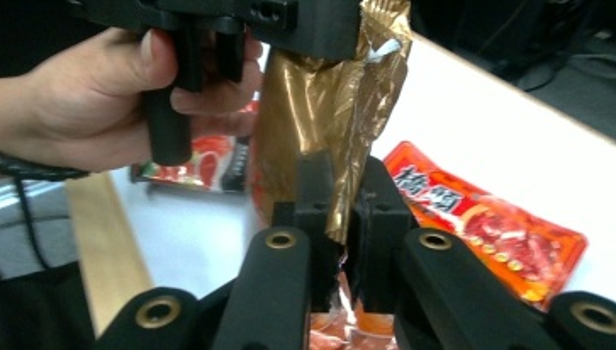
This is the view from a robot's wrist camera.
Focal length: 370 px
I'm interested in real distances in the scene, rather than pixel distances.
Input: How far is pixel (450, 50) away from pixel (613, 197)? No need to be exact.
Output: Roughly 1359 millimeters.
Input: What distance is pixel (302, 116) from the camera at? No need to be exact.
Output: Roughly 117 millimeters.
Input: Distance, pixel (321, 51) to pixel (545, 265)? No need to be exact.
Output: Roughly 295 millimeters.
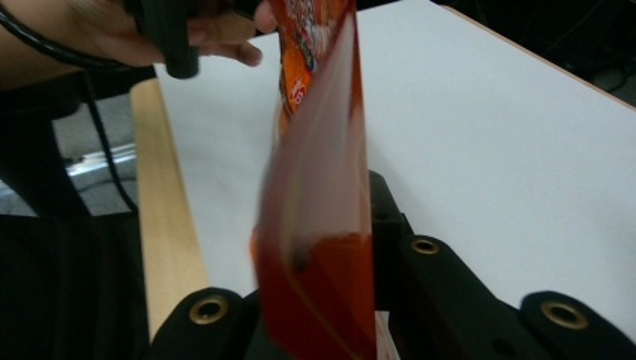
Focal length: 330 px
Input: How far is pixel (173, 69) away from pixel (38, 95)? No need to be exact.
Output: Roughly 261 millimeters.
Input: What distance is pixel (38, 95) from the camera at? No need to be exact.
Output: Roughly 366 millimeters.
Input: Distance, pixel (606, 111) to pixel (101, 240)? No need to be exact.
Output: Roughly 578 millimeters.
